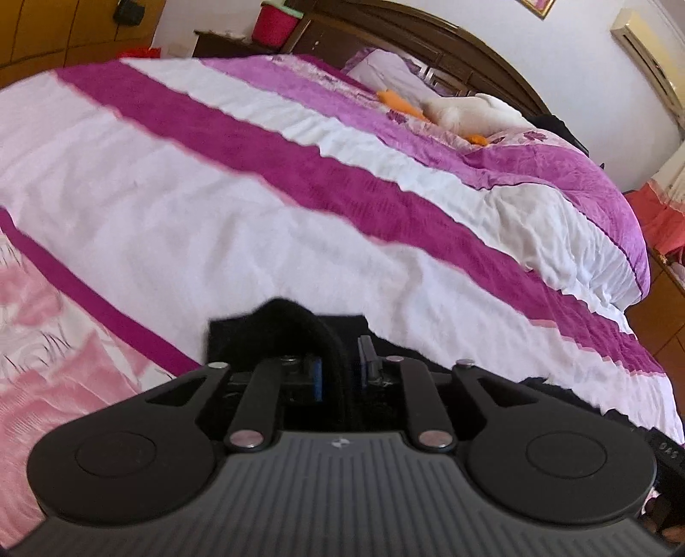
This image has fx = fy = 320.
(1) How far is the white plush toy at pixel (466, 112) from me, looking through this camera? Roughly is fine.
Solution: 1180mm
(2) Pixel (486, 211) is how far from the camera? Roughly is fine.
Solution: 566mm
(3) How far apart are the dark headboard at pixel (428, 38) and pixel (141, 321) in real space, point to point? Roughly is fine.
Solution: 1968mm
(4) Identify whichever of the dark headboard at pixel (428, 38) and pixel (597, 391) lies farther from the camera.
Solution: The dark headboard at pixel (428, 38)
